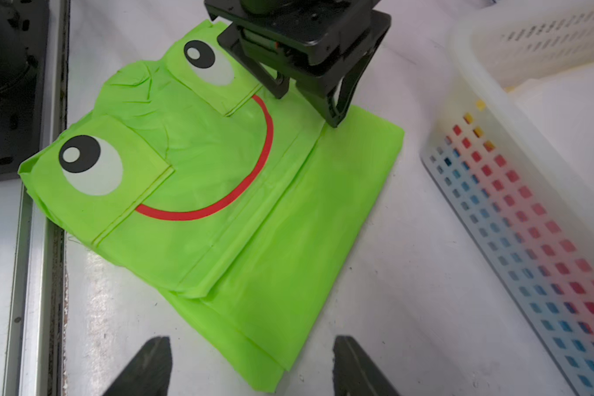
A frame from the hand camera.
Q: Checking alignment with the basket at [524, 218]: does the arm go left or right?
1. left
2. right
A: 2. right
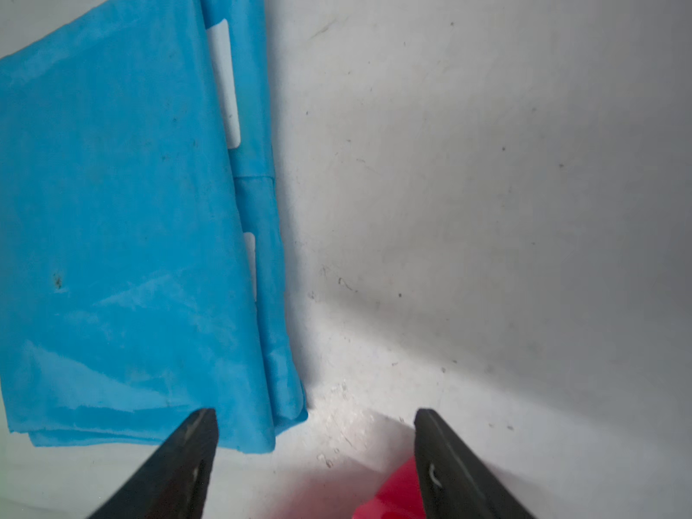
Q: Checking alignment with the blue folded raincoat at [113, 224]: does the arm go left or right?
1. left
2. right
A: 1. left
